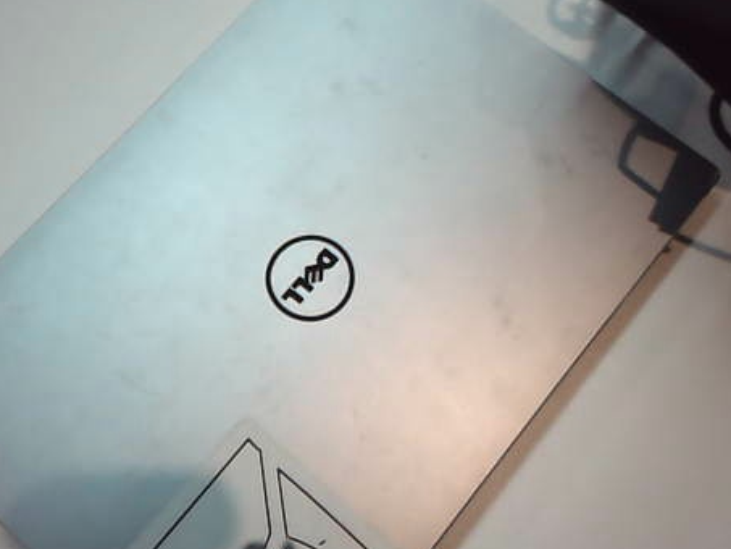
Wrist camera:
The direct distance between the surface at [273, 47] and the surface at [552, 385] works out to 206 millimetres.
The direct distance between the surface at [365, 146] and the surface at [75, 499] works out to 200 millimetres.
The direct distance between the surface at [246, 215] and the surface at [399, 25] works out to 122 millimetres.
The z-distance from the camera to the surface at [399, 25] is 361 millimetres.
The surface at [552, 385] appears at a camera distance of 319 millimetres.
